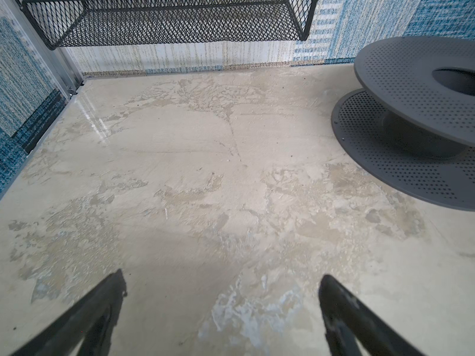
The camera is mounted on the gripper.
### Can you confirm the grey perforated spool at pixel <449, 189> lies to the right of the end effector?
Yep.

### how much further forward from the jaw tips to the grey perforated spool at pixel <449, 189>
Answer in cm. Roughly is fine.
Approx. 10 centimeters.

